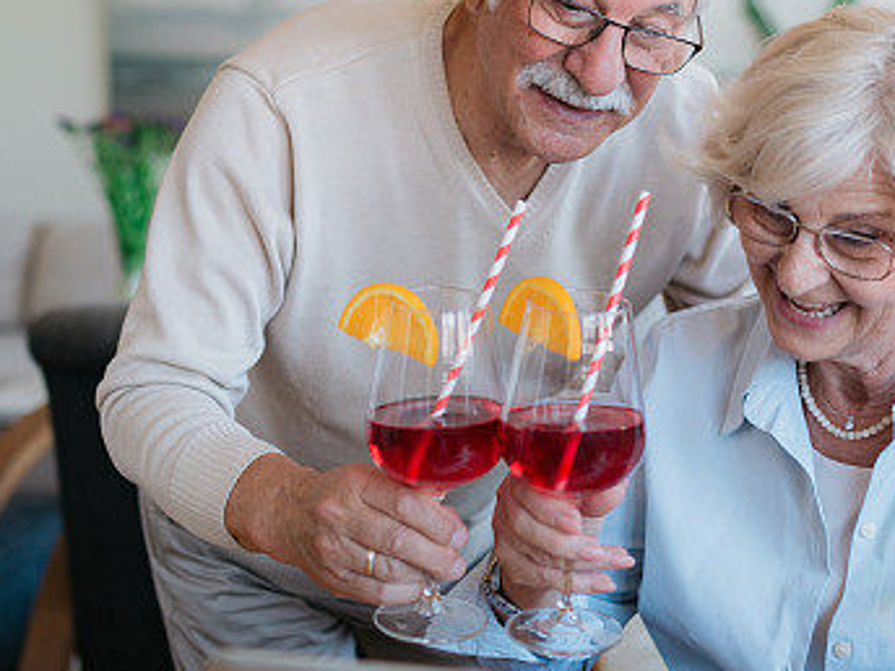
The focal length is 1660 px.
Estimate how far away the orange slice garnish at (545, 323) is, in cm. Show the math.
Endpoints: (498, 310), (582, 350)
Real span ≈ 6.3 cm
Apparent span = √((582 − 498)² + (350 − 310)²) = 93 px
Depth = focal length × real span ÷ apparent span = 1660 × 6.3 ÷ 93 = 112.5 cm
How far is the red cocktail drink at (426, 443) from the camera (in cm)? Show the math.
Endpoints: (368, 443), (501, 443)
Real span ≈ 9.4 cm
Apparent span = 501 − 368 = 133 px
Depth = focal length × real span ÷ apparent span = 1660 × 9.4 ÷ 133 = 117.3 cm
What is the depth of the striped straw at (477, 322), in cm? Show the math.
Endpoints: (522, 200), (437, 419)
Real span ≈ 15.9 cm
Apparent span = √((522 − 437)² + (419 − 200)²) = 235 px
Depth = focal length × real span ÷ apparent span = 1660 × 15.9 ÷ 235 = 112.3 cm
